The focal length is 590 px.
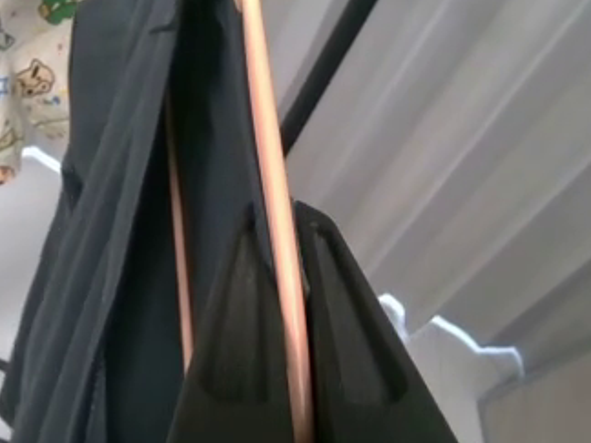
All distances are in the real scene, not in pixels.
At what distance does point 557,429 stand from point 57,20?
1379mm

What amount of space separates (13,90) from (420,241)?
1.09m

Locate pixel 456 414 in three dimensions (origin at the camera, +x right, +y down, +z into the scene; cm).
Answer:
(41.7, 50.4, 156.4)

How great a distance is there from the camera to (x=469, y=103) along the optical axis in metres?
1.22

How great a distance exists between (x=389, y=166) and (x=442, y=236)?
243mm

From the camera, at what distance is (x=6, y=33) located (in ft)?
1.79

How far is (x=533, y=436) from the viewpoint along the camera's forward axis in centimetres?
146.0

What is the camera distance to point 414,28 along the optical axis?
45.00 inches

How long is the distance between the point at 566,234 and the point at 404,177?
40.6cm

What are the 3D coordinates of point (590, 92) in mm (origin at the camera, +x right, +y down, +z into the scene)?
(556, -246, 1181)

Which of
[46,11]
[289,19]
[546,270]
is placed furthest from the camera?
[546,270]

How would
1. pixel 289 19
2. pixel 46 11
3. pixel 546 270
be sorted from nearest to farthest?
1. pixel 46 11
2. pixel 289 19
3. pixel 546 270

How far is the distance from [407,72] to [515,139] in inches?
10.58

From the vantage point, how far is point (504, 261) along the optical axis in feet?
4.95

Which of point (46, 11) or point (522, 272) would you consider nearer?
point (46, 11)

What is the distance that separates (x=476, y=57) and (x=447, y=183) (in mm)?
292

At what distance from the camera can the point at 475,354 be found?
172.1 cm

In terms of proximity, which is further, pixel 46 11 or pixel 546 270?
pixel 546 270

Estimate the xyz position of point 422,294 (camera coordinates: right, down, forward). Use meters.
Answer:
(0.338, 0.198, 1.624)

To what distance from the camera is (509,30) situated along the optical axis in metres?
1.12

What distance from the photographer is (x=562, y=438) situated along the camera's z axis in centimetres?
139.4

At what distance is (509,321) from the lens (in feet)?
5.45
